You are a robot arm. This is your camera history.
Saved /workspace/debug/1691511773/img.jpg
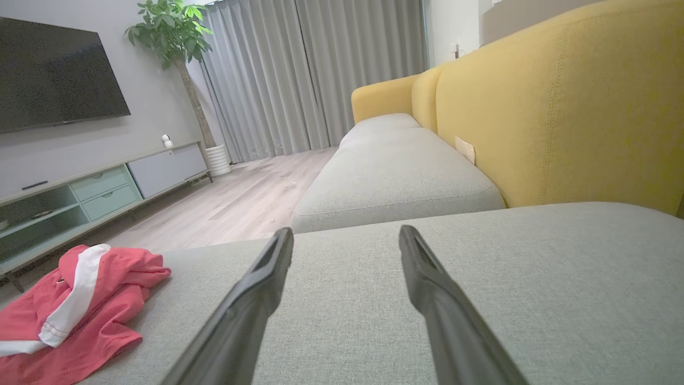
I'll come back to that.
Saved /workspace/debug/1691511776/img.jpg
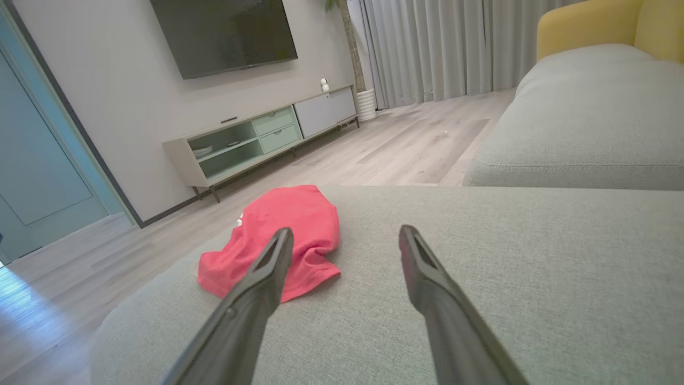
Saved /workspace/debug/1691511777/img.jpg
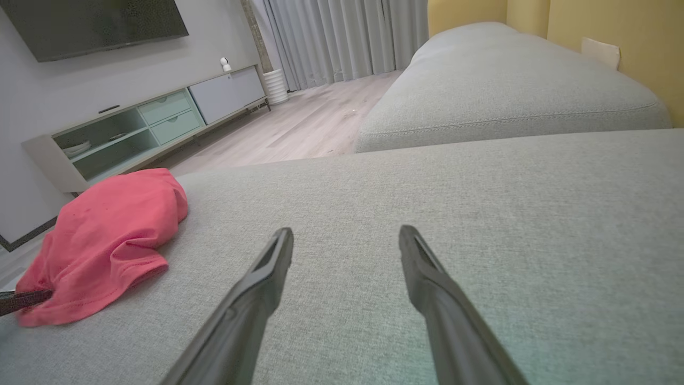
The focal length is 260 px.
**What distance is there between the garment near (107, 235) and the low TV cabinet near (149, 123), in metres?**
2.06 metres

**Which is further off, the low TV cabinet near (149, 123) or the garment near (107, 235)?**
the low TV cabinet

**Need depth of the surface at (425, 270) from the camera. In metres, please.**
0.08 metres

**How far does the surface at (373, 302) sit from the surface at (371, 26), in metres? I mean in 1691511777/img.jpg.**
3.77 metres

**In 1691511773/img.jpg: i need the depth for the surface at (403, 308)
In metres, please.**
0.27 metres

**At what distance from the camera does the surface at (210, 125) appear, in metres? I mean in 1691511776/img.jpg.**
2.21 metres

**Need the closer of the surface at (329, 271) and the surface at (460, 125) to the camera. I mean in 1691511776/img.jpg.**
the surface at (329, 271)

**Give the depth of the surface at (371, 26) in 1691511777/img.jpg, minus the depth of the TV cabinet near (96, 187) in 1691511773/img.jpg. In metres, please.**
1.27 metres

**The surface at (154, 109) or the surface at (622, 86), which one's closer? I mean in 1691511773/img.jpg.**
the surface at (622, 86)

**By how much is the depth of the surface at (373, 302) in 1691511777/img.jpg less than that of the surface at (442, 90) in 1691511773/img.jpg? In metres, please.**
1.14 metres

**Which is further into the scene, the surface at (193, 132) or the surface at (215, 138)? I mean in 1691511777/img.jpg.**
the surface at (215, 138)

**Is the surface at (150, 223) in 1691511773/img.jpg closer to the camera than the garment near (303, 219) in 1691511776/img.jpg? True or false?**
false

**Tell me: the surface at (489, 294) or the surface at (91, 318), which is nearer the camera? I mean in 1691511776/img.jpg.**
the surface at (489, 294)

